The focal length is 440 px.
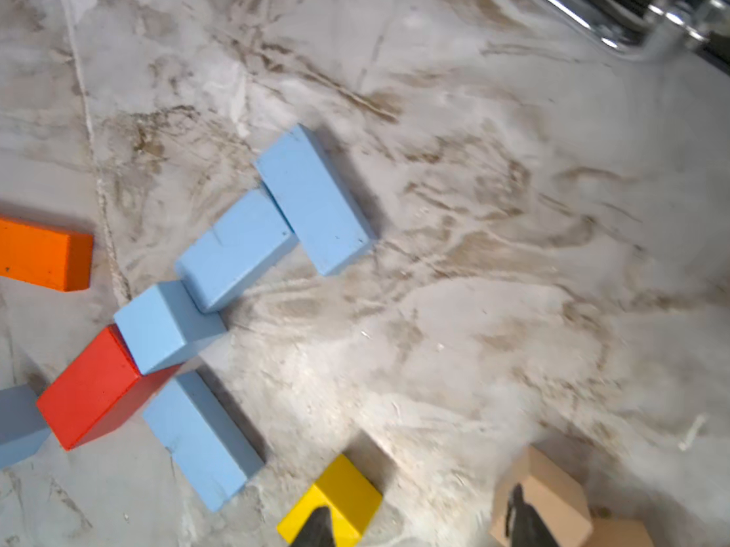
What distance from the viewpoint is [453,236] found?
0.20 m

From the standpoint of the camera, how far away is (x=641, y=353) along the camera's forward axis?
0.17 metres

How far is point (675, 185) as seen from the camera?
0.539ft

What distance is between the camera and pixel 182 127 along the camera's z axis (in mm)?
243

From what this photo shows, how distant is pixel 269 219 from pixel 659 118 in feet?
0.57

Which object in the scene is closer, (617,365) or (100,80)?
(617,365)

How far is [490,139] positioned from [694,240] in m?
0.09

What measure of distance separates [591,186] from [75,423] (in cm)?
26.2

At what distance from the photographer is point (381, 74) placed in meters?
0.21

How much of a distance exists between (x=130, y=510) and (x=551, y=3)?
1.044 feet

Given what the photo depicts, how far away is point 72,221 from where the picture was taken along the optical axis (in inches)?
10.62

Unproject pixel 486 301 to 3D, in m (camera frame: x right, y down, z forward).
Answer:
(0.056, 0.012, 0.193)

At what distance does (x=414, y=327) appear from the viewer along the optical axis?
205 millimetres

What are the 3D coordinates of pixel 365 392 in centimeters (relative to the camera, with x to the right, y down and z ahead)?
(0.2, 5.4, 21.5)

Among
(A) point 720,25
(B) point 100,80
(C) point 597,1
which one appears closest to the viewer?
(A) point 720,25

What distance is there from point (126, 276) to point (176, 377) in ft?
0.21

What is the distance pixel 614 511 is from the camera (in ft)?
0.58

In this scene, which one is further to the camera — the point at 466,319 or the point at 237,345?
the point at 237,345

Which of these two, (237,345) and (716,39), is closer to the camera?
(716,39)

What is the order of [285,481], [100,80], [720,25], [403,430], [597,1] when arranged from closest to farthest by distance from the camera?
1. [720,25]
2. [597,1]
3. [403,430]
4. [285,481]
5. [100,80]

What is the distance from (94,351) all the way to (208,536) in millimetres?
108

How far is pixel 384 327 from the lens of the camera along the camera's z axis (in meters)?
0.21

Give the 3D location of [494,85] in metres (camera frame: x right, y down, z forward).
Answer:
(0.058, -0.077, 0.188)
